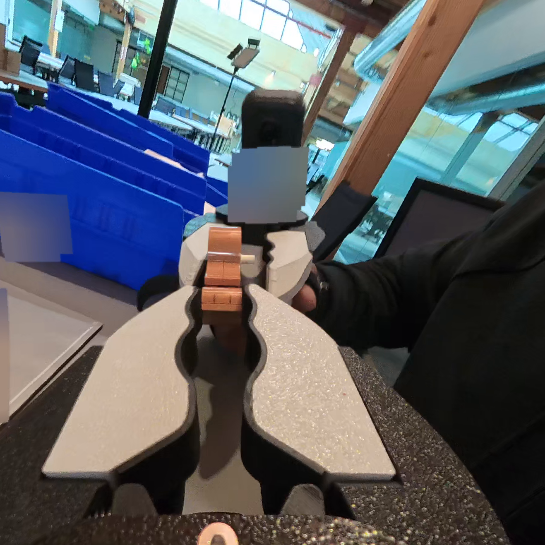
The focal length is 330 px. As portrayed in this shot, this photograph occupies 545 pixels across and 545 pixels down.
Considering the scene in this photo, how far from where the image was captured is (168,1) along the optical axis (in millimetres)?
1344

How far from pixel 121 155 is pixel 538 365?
1.656 ft

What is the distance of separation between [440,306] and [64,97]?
28.45 inches

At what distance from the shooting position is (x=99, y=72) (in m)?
4.970

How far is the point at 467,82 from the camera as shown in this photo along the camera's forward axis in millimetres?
4258

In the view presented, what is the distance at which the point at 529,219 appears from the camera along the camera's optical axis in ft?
1.180

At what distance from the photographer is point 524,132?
4.358 m

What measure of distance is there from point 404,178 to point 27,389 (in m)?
5.064

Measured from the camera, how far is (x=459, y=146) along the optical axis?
4.798m

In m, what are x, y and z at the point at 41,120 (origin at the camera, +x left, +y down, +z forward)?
(0.316, -0.201, 0.440)

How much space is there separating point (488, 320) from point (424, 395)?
0.291 ft

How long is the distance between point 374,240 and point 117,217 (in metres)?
4.765

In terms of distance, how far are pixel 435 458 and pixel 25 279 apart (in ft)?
1.044

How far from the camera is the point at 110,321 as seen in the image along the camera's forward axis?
26.7 centimetres

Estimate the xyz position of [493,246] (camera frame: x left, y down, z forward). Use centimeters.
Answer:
(-20.7, -1.8, 36.7)

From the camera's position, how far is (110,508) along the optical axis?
53mm

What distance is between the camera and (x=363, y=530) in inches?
1.90

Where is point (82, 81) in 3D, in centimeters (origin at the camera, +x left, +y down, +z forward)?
(243.5, -233.7, 423.8)
